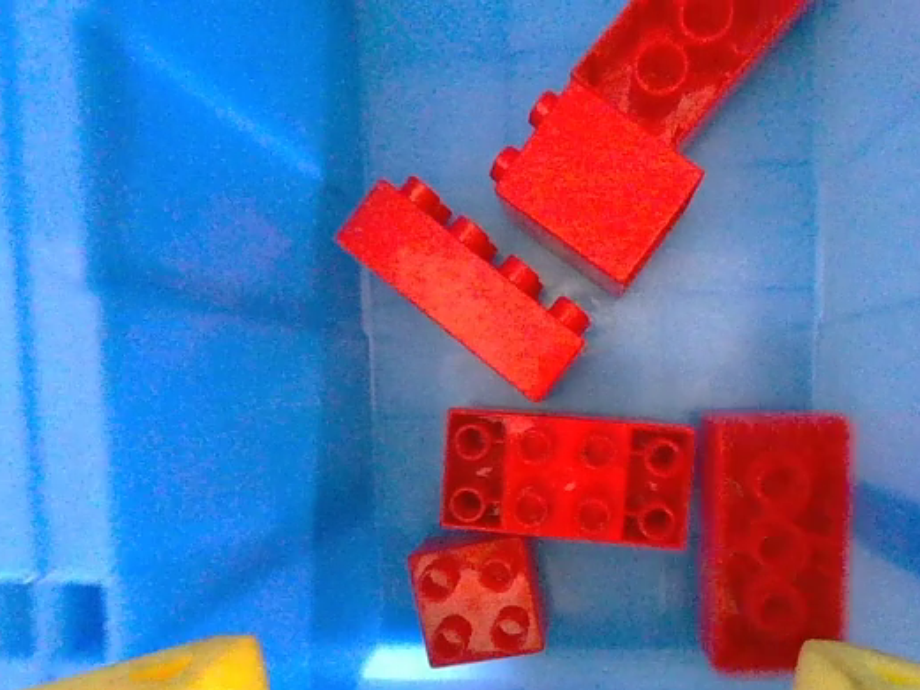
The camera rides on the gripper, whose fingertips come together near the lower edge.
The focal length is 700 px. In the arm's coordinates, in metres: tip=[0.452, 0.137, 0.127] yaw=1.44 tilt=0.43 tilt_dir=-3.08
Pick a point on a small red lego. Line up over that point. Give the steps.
Small red lego: pixel (475, 586)
Where the gripper would land: (556, 549)
Offset right in the image ~ -0.021 m
Offset up in the image ~ -0.012 m
Image right, in the arm's axes = (cos(yaw), sin(yaw)) = (cos(1.44), sin(1.44)) = (0.130, 0.991)
Image up, in the arm's axes = (-sin(yaw), cos(yaw)) = (-0.991, 0.130)
Move = offset right * image right + offset up * image up = -0.021 * (0.130, 0.991) + (-0.012) * (-0.991, 0.130) = (0.009, -0.022) m
Goal = tip + move = (0.452, 0.137) + (0.009, -0.022) = (0.461, 0.115) m
Length of the move = sqrt(0.009**2 + (-0.022)**2) = 0.024 m
Lined up before the move (within 0.02 m)? 0.024 >= 0.02, so no
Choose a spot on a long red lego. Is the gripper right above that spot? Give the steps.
Long red lego: pixel (527, 475)
Where the gripper would land: (556, 549)
Offset right in the image ~ -0.007 m
Offset up in the image ~ 0.018 m
Image right, in the arm's axes = (cos(yaw), sin(yaw)) = (cos(1.44), sin(1.44)) = (0.130, 0.991)
Image up, in the arm's axes = (-sin(yaw), cos(yaw)) = (-0.991, 0.130)
Move = offset right * image right + offset up * image up = -0.007 * (0.130, 0.991) + 0.018 * (-0.991, 0.130) = (-0.019, -0.005) m
Goal = tip + move = (0.452, 0.137) + (-0.019, -0.005) = (0.433, 0.132) m
Length of the move = sqrt((-0.019)**2 + (-0.005)**2) = 0.01965 m
Lined up (within 0.02 m)? 0.01965 < 0.02, so yes
